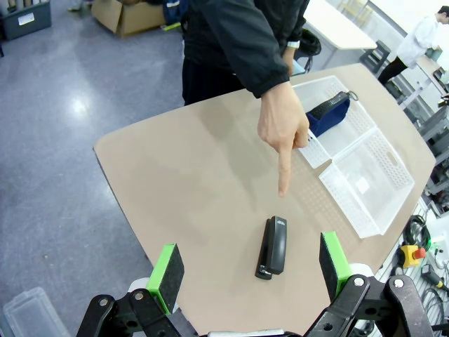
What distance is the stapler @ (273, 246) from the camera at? roughly 0.435 m
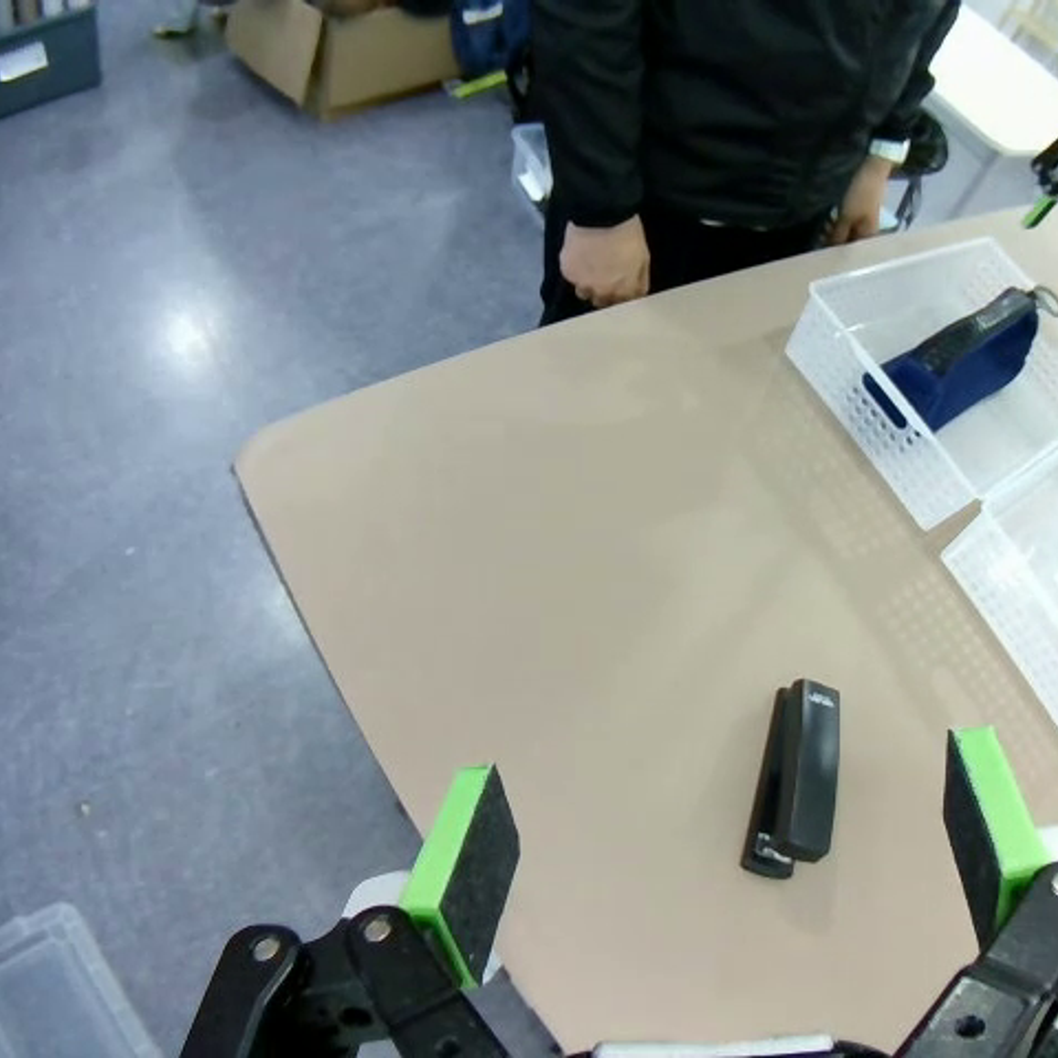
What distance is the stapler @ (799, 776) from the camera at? roughly 0.434 m
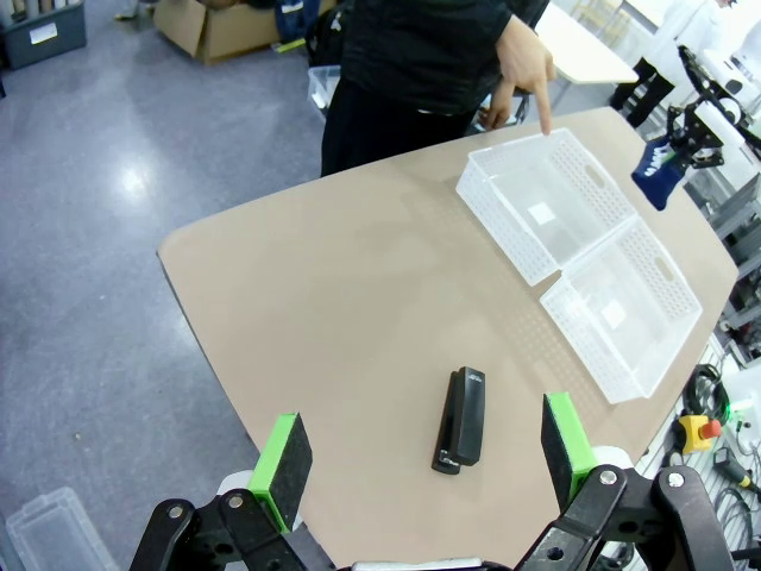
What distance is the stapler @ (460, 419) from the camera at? roughly 0.434 m
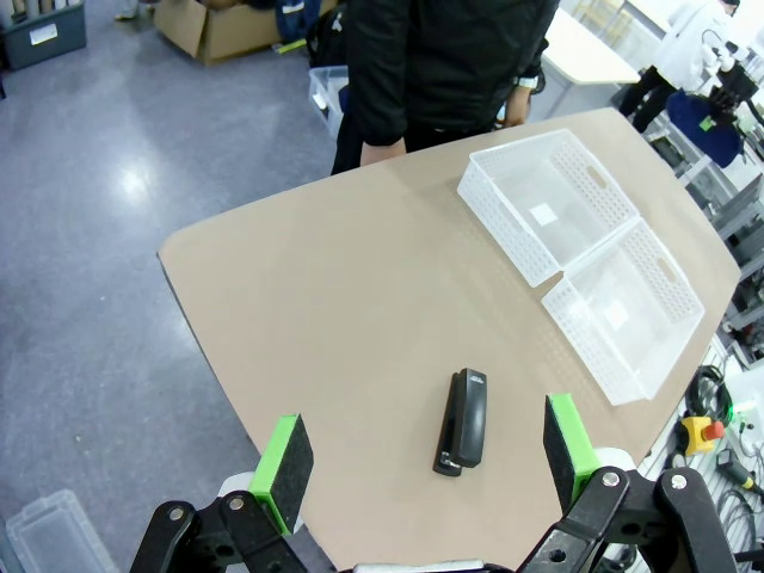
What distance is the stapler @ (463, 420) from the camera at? roughly 0.434 m
